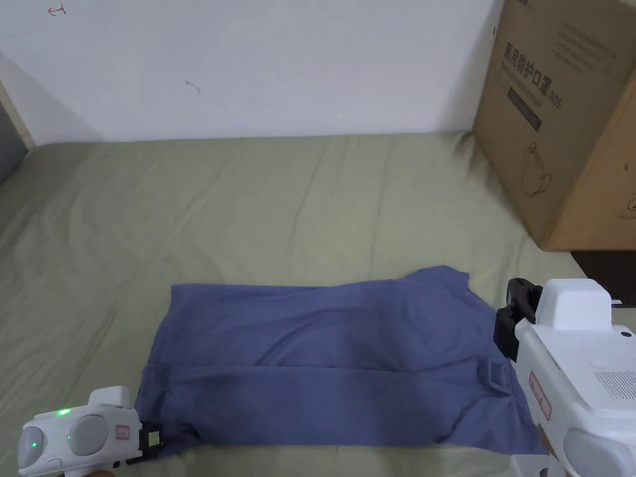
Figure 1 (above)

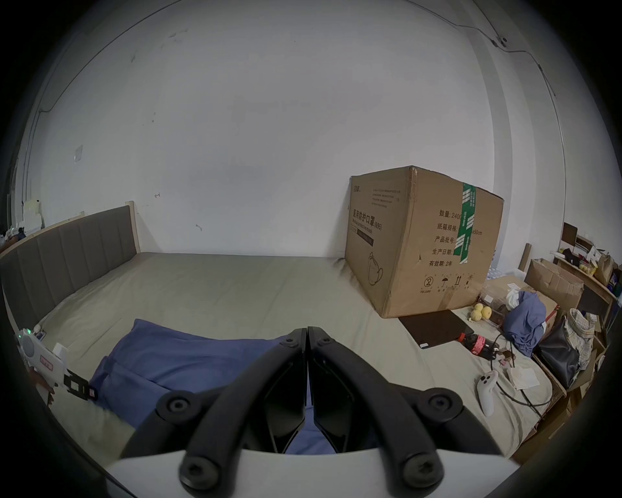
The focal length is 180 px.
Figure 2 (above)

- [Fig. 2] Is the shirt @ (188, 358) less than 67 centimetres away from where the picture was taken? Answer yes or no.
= Yes
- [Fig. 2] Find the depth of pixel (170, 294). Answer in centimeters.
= 59.4
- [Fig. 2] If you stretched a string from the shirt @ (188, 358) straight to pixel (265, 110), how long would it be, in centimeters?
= 117.6
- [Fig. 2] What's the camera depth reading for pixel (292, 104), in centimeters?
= 83.9
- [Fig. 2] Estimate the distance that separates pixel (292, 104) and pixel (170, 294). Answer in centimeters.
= 113.7
